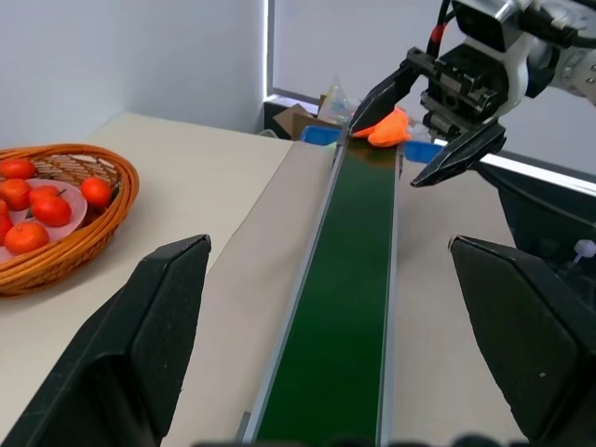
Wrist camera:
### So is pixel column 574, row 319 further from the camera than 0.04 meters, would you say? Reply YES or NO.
YES

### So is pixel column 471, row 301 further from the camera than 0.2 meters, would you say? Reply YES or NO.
NO

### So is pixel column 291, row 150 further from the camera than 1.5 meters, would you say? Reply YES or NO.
NO

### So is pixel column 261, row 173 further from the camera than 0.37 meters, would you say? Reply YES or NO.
YES

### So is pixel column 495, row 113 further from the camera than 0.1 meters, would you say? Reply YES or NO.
YES

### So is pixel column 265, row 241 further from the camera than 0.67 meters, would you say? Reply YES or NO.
NO

